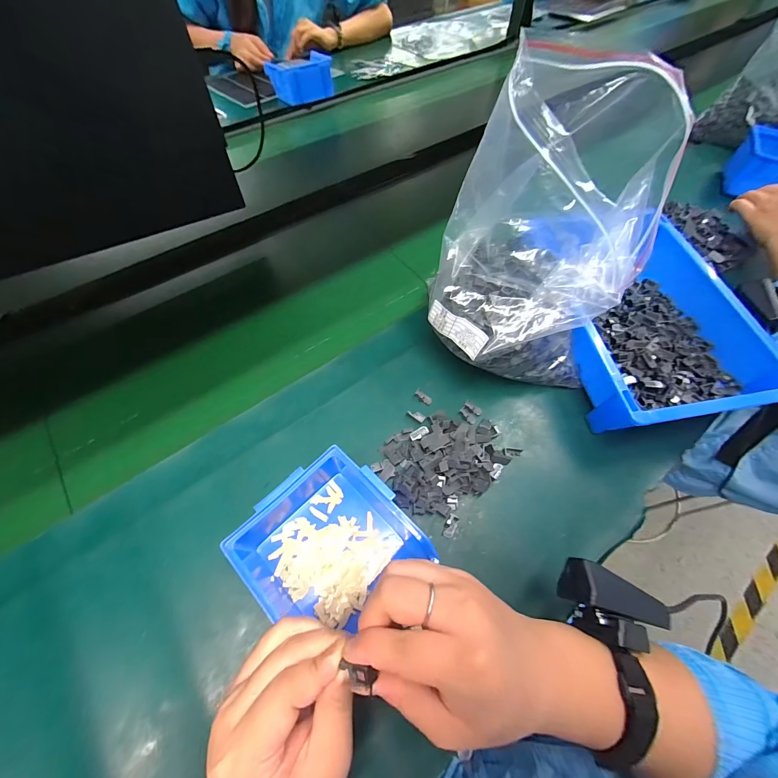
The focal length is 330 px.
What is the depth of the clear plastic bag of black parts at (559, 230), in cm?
32.6
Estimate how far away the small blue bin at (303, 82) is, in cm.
78.3
